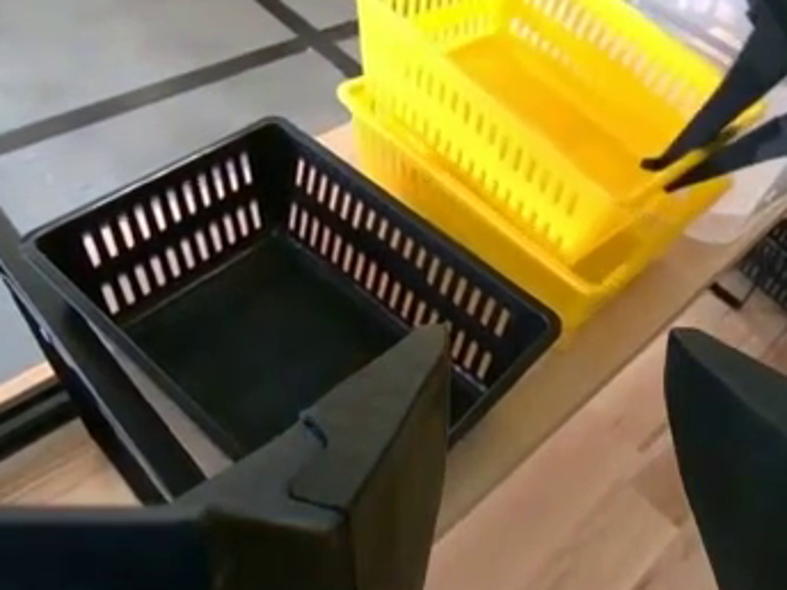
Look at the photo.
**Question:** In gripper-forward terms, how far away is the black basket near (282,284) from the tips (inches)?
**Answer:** 7.9

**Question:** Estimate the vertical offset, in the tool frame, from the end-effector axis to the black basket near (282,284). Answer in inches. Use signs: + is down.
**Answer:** 3.0

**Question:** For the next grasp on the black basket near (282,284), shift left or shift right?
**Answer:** left

